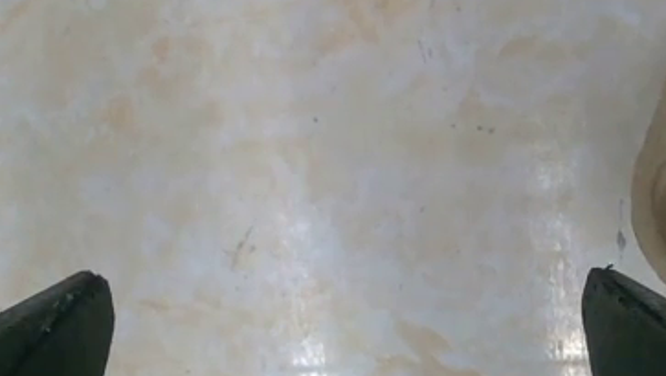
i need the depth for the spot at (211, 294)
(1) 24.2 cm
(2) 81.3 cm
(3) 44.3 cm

(3)

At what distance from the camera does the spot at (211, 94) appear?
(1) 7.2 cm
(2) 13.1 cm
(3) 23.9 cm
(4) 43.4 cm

(4)

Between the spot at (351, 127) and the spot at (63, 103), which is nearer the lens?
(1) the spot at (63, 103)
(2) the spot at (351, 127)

(2)

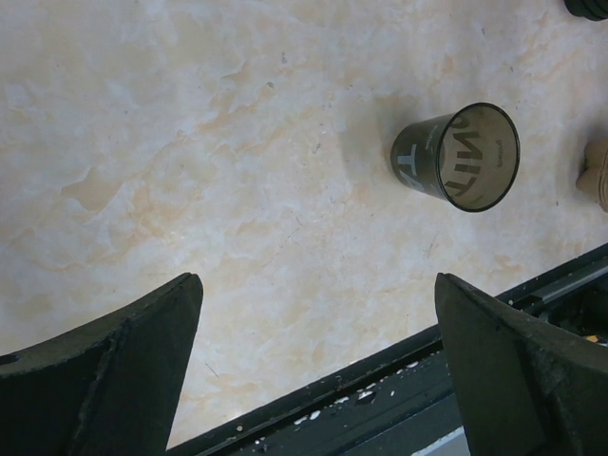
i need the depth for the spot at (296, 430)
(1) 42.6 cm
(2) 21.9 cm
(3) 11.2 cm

(1)

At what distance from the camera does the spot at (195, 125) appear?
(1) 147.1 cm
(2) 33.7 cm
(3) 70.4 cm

(2)

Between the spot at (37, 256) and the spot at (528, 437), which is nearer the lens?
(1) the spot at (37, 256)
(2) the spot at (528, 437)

(2)

